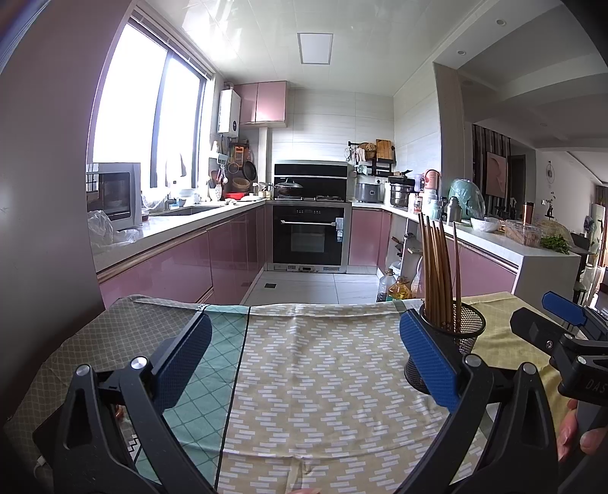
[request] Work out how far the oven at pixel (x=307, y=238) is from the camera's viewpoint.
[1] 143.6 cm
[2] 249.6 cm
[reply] 2
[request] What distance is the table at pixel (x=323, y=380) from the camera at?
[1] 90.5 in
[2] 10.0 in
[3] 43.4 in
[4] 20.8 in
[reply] 2
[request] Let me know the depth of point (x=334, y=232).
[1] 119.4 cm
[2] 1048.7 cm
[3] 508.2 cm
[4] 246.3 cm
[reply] 4
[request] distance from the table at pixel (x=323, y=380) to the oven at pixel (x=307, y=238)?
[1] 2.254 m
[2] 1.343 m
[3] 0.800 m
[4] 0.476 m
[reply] 1
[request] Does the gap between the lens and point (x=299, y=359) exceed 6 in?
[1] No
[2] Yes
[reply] 2
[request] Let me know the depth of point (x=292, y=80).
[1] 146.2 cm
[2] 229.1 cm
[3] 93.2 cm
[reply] 2
